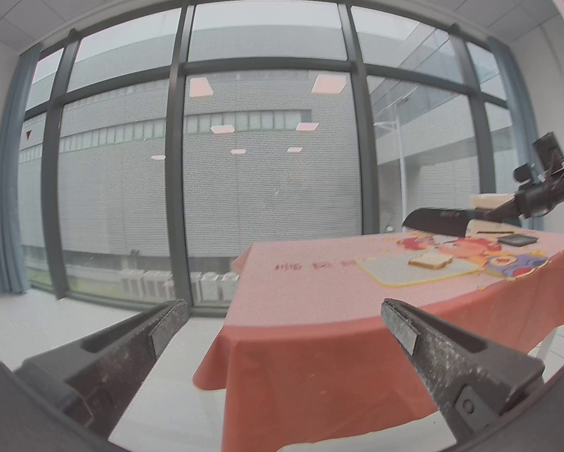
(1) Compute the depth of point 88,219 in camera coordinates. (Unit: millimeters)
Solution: 1482 mm
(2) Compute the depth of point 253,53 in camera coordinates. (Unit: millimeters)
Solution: 1382 mm
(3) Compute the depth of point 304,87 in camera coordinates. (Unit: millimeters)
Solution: 1476 mm
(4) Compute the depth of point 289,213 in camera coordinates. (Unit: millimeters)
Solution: 1618 mm
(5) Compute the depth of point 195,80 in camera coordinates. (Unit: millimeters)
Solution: 1405 mm
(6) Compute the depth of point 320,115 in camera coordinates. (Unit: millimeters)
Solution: 1521 mm
